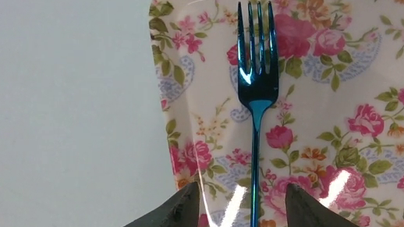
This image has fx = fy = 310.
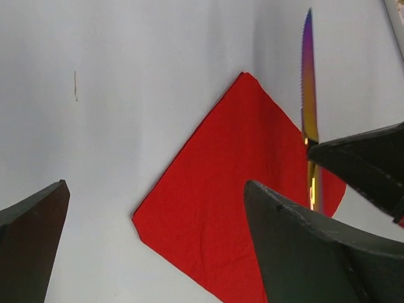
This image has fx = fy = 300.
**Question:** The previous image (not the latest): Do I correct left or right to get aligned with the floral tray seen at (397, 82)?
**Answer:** Right.

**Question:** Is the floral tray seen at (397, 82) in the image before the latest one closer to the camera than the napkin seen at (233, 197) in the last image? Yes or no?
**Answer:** Yes.

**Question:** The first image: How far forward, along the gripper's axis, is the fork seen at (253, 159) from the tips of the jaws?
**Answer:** 0.034 m.

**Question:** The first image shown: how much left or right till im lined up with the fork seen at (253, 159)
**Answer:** Right 0.007 m.

